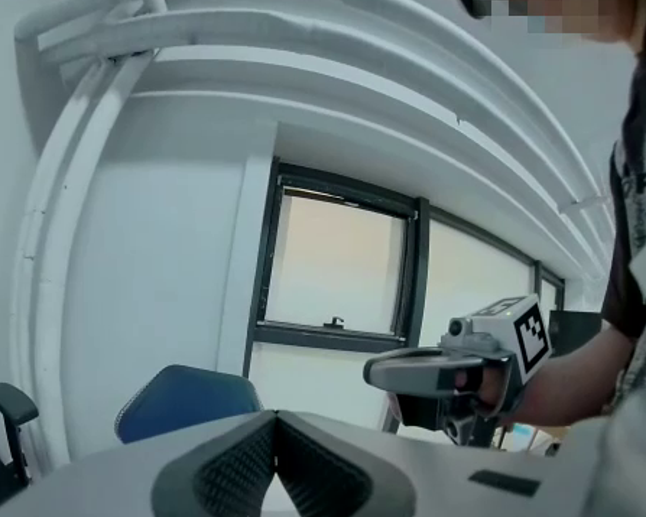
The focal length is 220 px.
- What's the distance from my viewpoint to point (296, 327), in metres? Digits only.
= 1.060
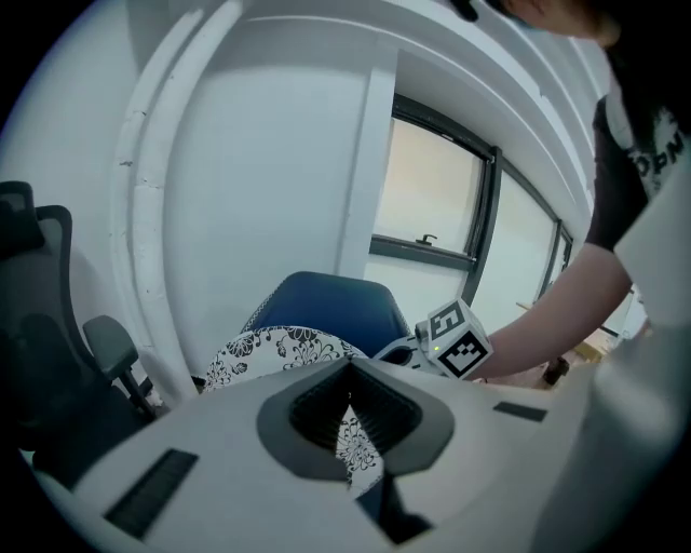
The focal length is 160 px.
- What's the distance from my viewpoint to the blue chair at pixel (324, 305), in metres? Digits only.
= 0.405
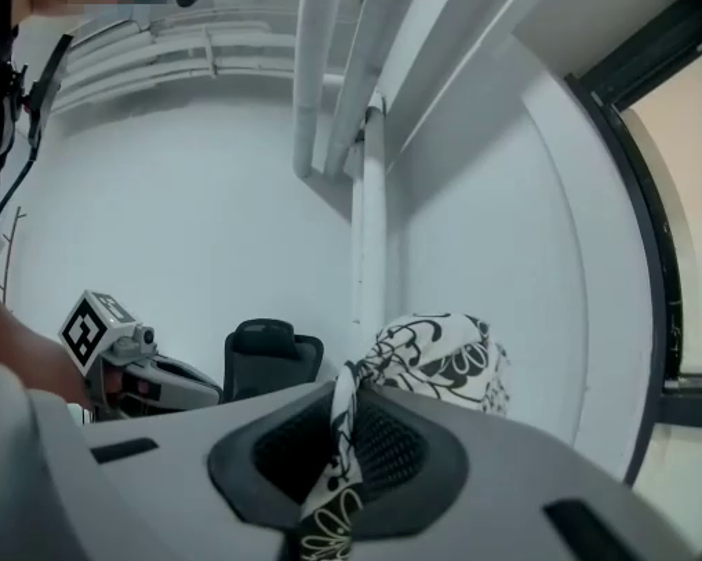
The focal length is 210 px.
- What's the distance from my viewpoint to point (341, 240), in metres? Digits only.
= 1.287
